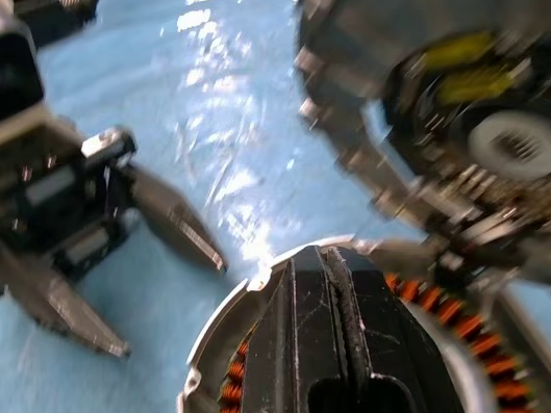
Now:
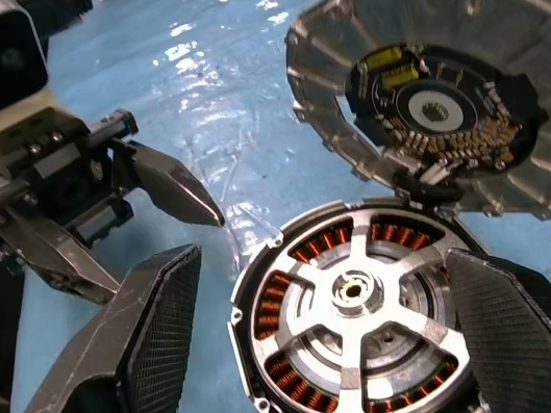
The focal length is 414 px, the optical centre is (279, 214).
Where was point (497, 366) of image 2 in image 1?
on the gripper
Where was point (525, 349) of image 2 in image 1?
on the gripper
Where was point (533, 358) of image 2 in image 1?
on the gripper
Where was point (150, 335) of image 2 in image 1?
on the gripper
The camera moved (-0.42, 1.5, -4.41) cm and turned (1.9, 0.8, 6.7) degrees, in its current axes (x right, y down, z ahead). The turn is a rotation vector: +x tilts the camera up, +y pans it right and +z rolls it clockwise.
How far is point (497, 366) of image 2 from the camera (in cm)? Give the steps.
Same point in image 1: it moves with the camera, so can't triangulate
Depth by eye ≈ 7.9 cm
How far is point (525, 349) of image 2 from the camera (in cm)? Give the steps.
Same point in image 1: it moves with the camera, so can't triangulate
Depth by eye ≈ 7.1 cm
